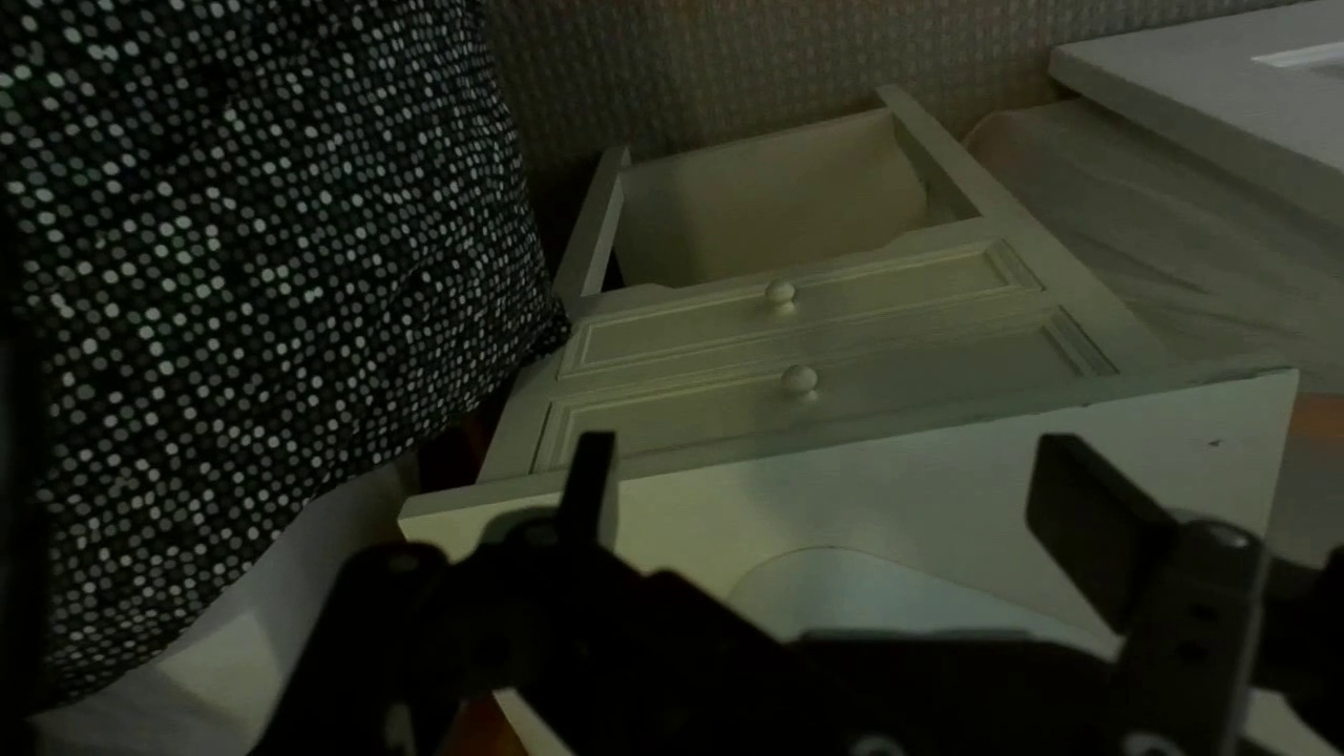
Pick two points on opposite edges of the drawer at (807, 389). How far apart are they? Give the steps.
Physical span ≈ 29.9 cm
Endpoints: (540, 436), (1088, 340)
Apparent span = √((1088 − 540)² + (436 − 340)²) = 556 px
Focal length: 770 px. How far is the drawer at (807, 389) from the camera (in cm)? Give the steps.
Depth = focal length × physical span ÷ apparent span = 770 × 29.9 ÷ 556 = 41.4 cm
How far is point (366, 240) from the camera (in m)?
0.349
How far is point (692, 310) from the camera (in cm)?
53.3
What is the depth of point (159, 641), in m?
0.341
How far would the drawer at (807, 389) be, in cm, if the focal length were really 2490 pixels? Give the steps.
Depth = focal length × physical span ÷ apparent span = 2490 × 29.9 ÷ 556 = 133.9 cm
